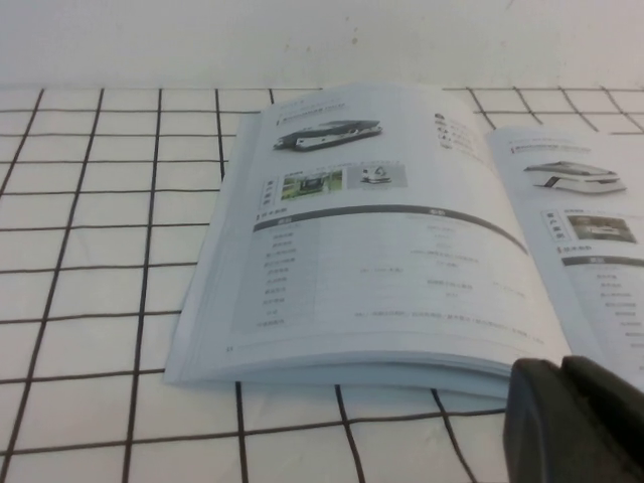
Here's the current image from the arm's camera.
| the book at (382, 262) range from camera | 338 mm. |
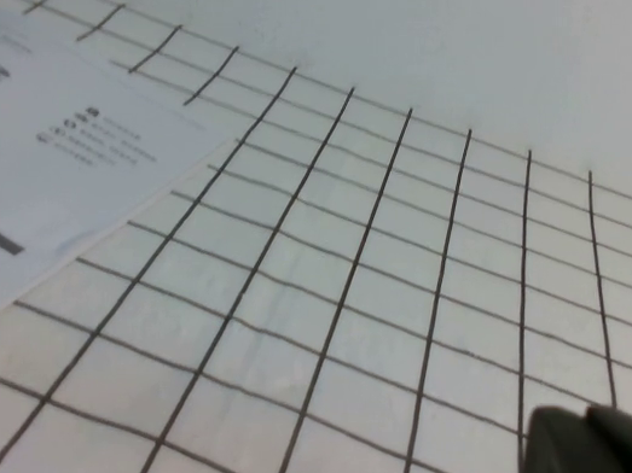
| the book at (15, 190) range from camera | 370 mm. |
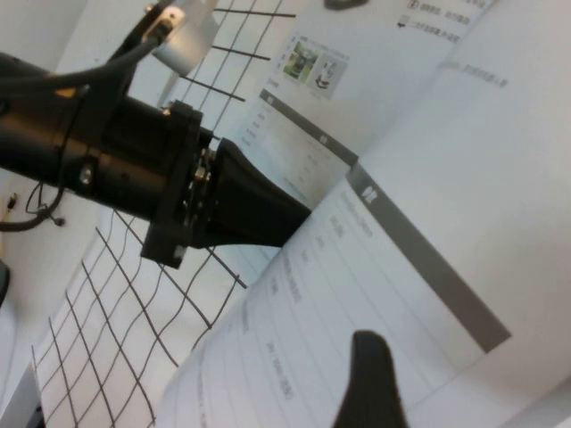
| pixel (162, 149) range from camera | 278 mm. |
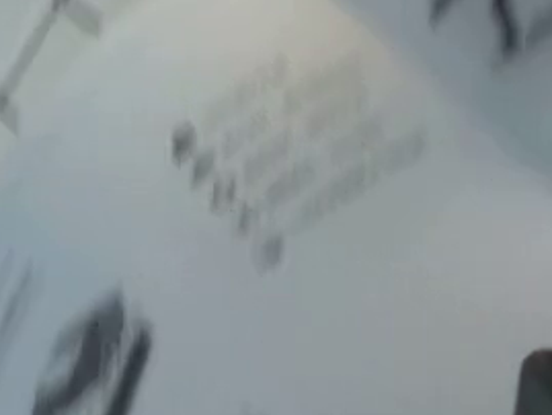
| the book at (339, 298) range from camera | 331 mm. |
